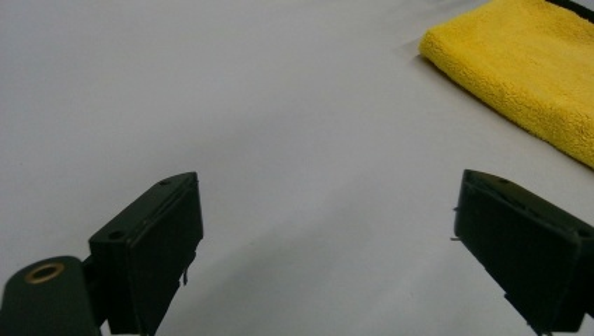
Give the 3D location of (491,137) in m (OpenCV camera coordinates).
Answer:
(0.124, -0.020, 0.194)

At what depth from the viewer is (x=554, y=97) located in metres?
0.204

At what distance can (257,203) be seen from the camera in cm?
15.0

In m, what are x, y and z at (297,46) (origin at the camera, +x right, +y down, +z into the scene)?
(0.000, -0.093, 0.233)

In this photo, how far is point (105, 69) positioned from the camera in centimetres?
19.7

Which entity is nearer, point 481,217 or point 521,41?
point 481,217

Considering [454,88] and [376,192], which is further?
[454,88]

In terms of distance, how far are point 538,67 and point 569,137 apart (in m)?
0.066

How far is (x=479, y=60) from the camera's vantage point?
215mm

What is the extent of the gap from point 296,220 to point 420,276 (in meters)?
0.062

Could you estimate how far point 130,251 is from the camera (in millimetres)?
60

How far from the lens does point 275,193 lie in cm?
15.4

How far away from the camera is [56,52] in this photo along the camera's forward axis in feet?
0.662

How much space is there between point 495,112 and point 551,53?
8.3cm

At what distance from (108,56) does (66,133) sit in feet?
0.231

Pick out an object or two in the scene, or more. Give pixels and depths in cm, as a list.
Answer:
- yellow cloth (526,77): 21.3 cm

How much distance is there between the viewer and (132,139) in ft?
0.543

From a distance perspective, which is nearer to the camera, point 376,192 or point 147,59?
point 376,192
